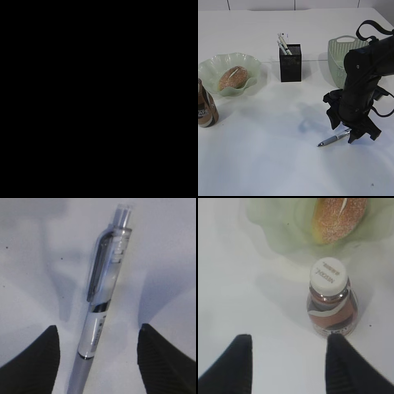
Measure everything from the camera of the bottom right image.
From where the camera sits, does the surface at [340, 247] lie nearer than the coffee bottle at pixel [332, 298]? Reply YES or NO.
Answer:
NO
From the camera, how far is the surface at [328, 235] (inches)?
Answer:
16 inches
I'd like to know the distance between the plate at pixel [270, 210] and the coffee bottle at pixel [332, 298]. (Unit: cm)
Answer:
23 centimetres
